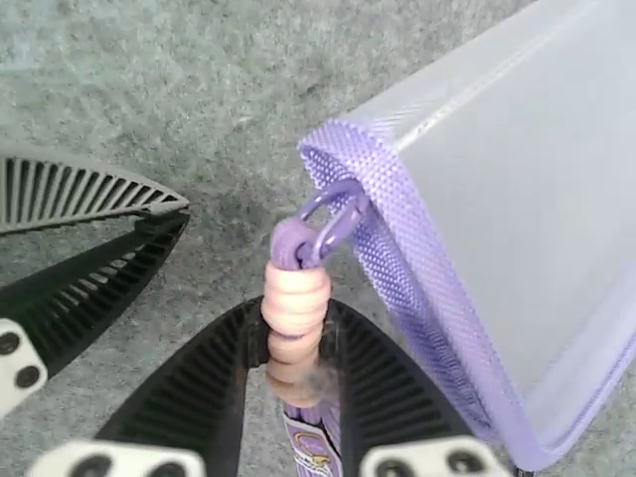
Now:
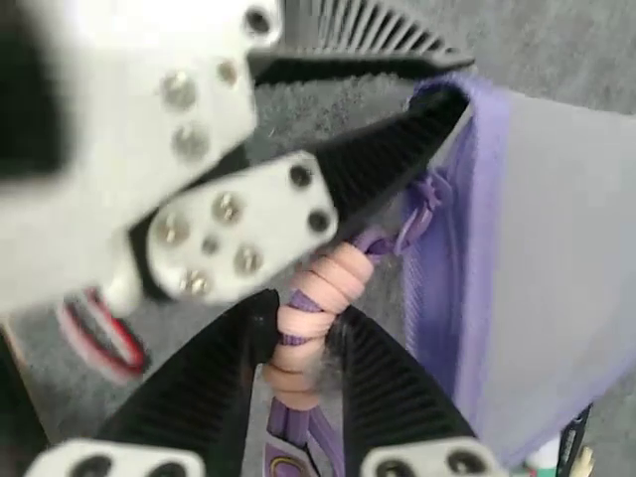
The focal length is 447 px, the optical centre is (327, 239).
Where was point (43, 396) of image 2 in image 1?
out of view
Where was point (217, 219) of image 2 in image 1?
out of view
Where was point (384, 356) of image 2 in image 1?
on the gripper
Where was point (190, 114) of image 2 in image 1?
out of view
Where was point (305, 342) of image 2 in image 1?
moved
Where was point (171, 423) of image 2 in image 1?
on the gripper
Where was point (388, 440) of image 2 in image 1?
on the gripper
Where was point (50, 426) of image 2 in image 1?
out of view
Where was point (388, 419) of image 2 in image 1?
on the gripper
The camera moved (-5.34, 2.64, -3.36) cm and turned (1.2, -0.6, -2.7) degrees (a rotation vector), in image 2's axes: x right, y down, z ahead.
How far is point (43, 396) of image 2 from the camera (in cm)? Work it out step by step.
Match in image 1: out of view, so can't triangulate
Depth: about 25.1 cm
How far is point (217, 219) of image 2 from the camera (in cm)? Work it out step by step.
Match in image 1: out of view, so can't triangulate
Depth: about 8.7 cm
